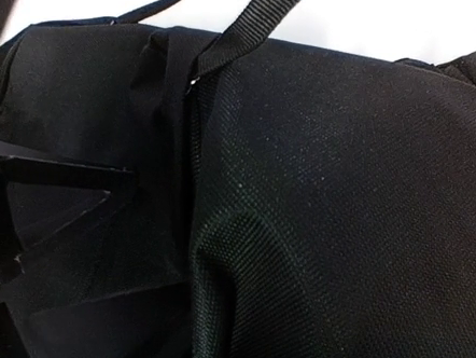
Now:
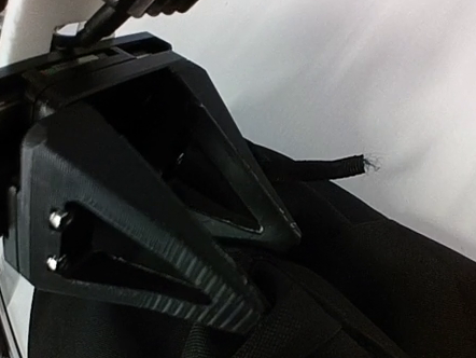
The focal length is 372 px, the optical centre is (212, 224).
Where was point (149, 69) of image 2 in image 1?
moved
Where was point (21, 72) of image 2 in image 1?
moved
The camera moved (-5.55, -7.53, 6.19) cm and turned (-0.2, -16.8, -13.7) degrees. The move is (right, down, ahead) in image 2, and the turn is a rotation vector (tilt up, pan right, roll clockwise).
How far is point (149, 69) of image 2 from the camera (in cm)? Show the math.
Same point in image 1: it moved, so can't triangulate
Depth ~ 11.7 cm
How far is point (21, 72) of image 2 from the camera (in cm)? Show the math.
Same point in image 1: it moved, so can't triangulate
Depth ~ 9.2 cm
